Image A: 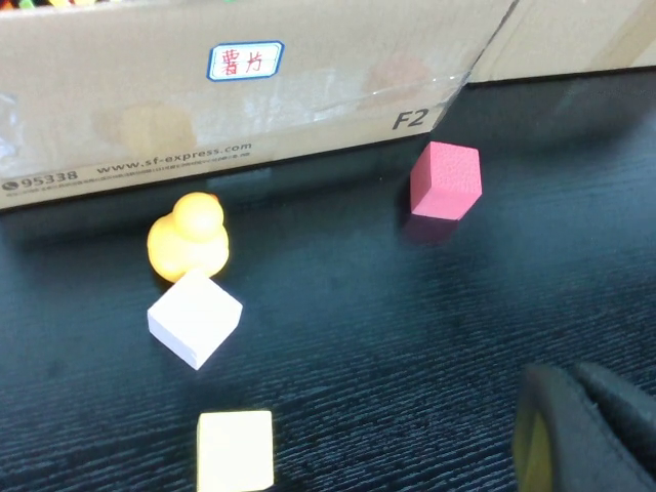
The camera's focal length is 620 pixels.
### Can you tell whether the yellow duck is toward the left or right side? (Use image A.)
left

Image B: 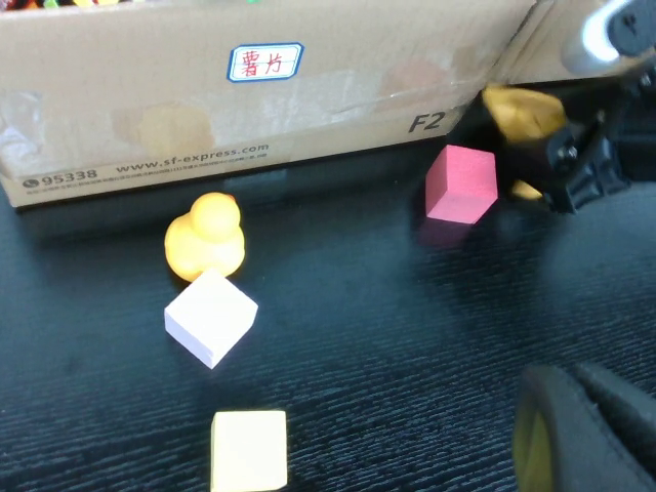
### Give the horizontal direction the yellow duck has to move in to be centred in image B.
right

